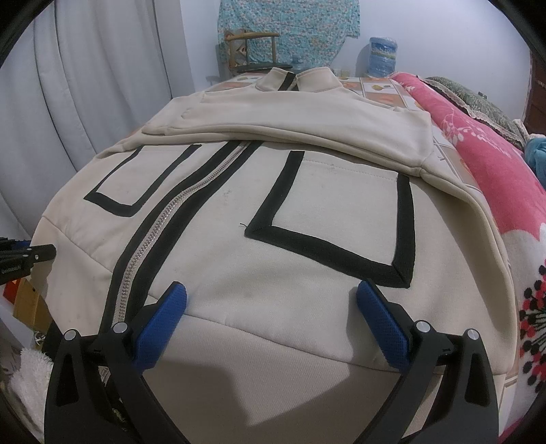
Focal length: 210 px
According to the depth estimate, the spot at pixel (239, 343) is 9 centimeters from the camera.
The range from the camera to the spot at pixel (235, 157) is 21 centimeters.
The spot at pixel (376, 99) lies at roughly 37 centimeters from the camera.
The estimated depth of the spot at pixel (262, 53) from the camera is 153 centimeters.
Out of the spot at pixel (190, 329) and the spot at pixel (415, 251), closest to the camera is the spot at pixel (190, 329).
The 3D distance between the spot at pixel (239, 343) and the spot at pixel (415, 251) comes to 13 centimeters.
